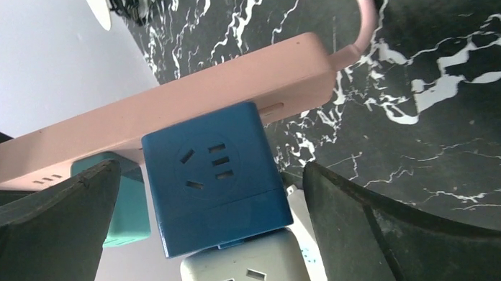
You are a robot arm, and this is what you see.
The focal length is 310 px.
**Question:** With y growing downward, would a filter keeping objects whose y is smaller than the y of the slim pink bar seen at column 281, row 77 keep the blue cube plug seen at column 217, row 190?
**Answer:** no

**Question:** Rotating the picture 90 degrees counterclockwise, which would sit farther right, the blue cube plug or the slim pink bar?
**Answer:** the blue cube plug

